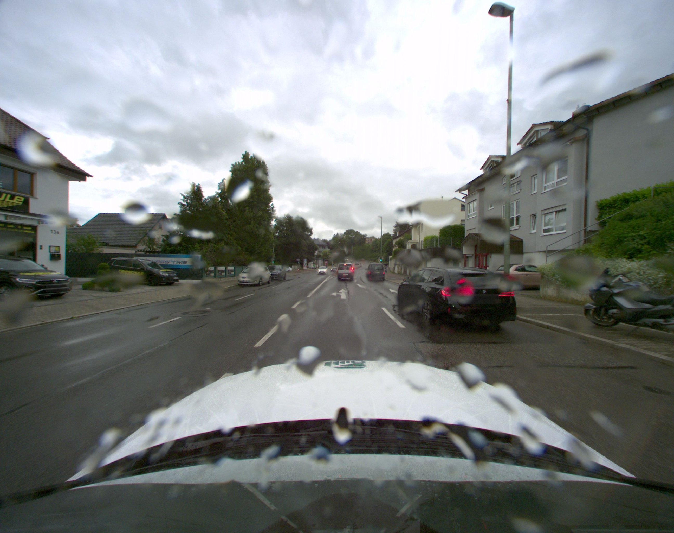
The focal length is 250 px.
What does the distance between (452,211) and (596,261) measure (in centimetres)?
3000

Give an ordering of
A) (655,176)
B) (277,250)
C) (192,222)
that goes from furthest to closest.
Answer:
(277,250), (192,222), (655,176)

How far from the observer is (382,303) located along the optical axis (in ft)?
34.1

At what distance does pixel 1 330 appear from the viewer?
6.04 metres

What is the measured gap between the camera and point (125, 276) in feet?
52.5

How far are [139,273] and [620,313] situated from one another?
2140 cm

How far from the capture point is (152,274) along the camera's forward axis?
53.0ft

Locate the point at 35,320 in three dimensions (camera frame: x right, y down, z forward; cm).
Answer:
(-854, 153, 703)

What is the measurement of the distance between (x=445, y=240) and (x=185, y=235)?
24.6 m

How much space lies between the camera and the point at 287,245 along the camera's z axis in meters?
74.1

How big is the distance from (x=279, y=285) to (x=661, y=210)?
65.1 ft

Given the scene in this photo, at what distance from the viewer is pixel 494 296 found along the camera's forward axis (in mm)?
5408

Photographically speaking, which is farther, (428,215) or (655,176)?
(428,215)

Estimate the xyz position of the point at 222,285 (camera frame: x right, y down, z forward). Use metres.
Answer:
(-8.97, 1.51, 18.98)

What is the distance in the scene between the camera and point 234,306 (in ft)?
32.4

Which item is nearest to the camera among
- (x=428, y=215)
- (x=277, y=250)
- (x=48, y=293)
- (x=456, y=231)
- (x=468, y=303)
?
(x=468, y=303)

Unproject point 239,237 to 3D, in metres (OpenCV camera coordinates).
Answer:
(-11.44, -3.02, 28.12)

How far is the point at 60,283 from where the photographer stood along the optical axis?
392 inches

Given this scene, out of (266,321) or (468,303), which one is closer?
(468,303)

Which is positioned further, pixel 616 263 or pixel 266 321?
pixel 616 263

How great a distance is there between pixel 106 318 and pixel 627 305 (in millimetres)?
12991

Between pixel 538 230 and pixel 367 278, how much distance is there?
1628cm

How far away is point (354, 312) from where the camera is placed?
8.25 meters
